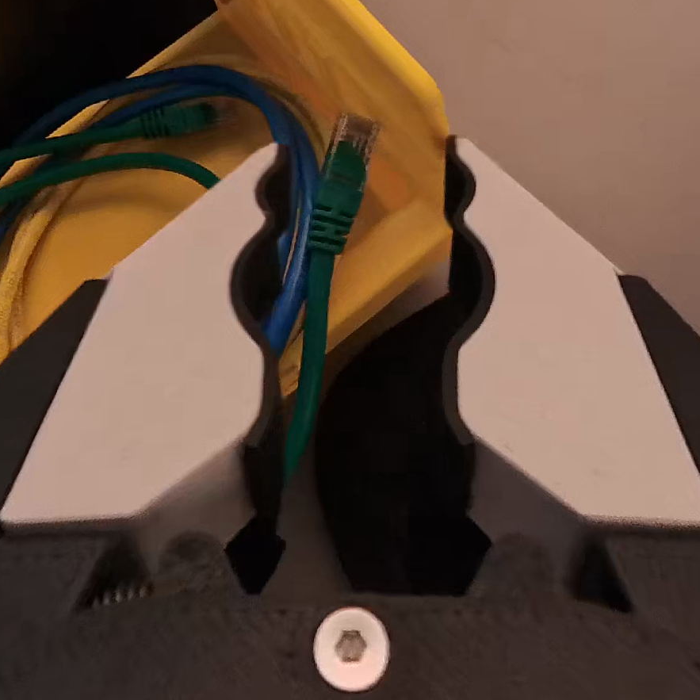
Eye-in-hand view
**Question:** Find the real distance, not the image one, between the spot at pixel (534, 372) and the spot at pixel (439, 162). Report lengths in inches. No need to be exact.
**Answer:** Straight line: 3 inches.

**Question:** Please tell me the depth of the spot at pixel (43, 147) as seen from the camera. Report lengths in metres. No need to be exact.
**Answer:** Estimated at 0.24 metres.

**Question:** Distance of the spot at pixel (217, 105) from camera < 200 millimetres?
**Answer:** no

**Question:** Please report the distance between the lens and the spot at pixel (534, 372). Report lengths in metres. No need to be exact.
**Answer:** It's roughly 0.08 metres from the lens.

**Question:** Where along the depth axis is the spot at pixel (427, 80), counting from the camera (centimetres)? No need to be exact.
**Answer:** 13 centimetres.

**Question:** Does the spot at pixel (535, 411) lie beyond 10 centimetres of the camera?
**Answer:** no

